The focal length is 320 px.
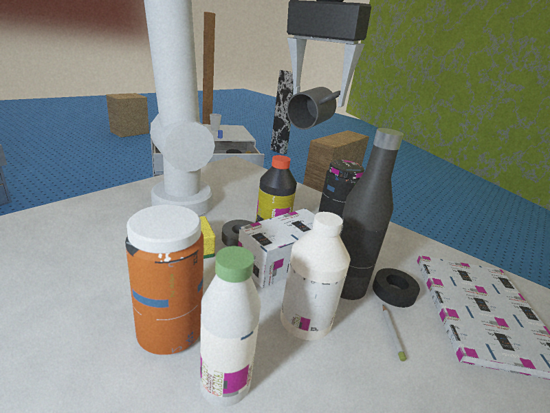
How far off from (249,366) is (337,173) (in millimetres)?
391

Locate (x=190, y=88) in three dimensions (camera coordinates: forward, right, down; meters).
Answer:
(0.511, -0.133, -0.186)

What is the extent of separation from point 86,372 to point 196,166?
0.338 metres

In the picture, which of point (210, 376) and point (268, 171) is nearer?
point (210, 376)

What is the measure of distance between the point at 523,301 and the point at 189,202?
54.7cm

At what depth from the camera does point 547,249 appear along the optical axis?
2109mm

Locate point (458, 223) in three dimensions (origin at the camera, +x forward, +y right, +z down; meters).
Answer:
(2.291, 1.300, 0.119)

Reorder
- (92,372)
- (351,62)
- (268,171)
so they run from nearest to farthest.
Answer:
(92,372)
(268,171)
(351,62)

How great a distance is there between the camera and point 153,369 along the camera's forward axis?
329 millimetres

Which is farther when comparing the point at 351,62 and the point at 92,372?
the point at 351,62

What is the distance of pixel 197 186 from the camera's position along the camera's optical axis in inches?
23.67

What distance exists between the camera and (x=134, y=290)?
0.308 m

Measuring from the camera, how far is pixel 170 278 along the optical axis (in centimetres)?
29.3

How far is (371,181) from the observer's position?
1.270 feet

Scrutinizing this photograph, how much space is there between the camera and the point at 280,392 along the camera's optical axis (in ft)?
1.063

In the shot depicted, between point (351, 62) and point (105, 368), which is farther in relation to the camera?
point (351, 62)

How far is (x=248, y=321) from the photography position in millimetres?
261

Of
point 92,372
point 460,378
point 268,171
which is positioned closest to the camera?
point 92,372

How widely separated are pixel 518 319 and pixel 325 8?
0.575 metres

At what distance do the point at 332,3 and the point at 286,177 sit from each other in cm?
31.9

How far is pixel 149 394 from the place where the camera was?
30.7 centimetres

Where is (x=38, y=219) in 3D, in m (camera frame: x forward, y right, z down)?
(0.535, -0.390, 0.021)

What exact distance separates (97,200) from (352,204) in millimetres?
477
